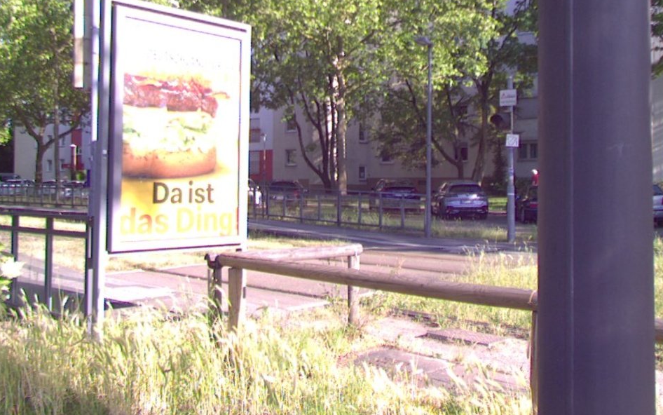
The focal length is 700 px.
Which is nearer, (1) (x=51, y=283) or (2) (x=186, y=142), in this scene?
(2) (x=186, y=142)

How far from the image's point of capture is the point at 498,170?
45.1 m

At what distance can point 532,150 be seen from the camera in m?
46.2

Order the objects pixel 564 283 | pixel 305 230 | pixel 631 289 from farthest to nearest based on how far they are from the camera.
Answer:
pixel 305 230 > pixel 564 283 > pixel 631 289

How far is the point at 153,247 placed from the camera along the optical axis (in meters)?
5.59

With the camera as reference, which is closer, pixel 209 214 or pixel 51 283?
pixel 209 214

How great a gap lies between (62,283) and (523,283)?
5.89 metres

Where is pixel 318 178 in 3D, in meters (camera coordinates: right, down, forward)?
(-0.94, -2.11, 51.32)

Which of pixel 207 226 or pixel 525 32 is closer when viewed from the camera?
pixel 207 226

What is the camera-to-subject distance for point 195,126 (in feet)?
19.3

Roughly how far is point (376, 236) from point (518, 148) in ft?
105

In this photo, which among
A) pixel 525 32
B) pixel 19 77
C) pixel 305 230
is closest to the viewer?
pixel 305 230

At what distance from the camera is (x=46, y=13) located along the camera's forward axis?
1088 inches

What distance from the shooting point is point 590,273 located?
10.2m

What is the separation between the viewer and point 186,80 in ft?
18.9

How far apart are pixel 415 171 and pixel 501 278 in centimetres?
4237

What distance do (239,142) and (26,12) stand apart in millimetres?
26049

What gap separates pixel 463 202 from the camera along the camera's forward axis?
84.6 feet

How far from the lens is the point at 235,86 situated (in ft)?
20.3

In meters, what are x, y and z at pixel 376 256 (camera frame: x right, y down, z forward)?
(0.84, 0.89, 13.23)

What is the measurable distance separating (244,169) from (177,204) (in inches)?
28.8

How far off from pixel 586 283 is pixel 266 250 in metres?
5.14

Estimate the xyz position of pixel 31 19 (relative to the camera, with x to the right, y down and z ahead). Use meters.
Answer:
(-12.30, -7.49, 28.41)
